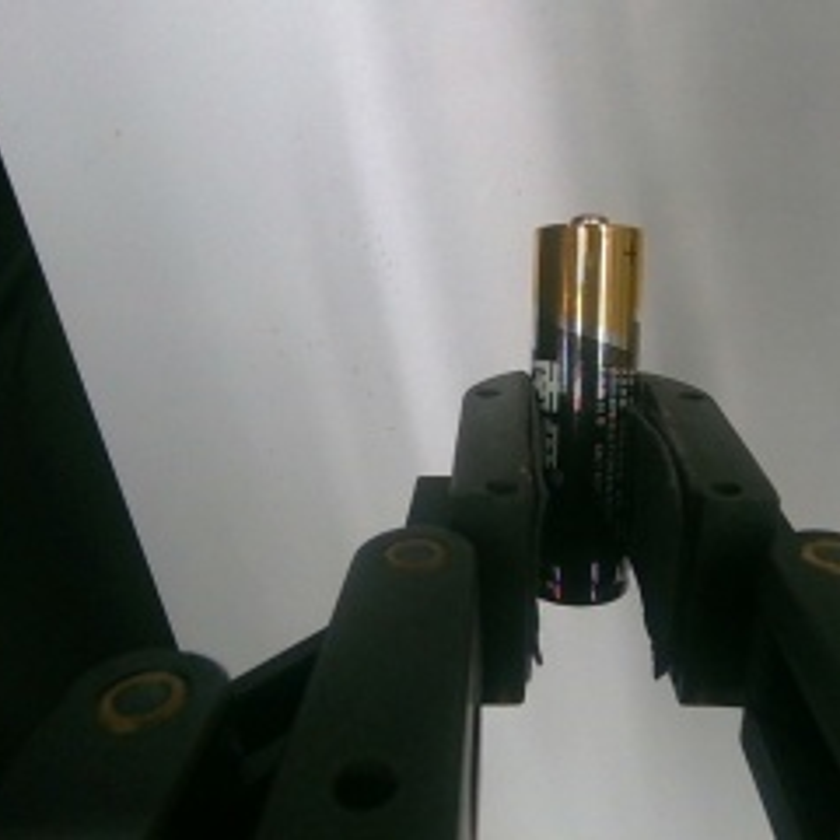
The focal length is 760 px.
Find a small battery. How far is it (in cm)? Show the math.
Position in the image: (586, 344)
Opposite edges: (577, 604), (590, 219)
Apparent size = sqrt((590 - 577)**2 + (604 - 219)**2) = 385 px
True size ~ 5.2 cm
Depth = focal length * true size / apparent size = 760 * 5.2 / 385 = 10.3 cm
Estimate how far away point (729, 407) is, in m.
0.203
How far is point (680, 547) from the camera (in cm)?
8.0
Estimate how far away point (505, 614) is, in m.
0.079
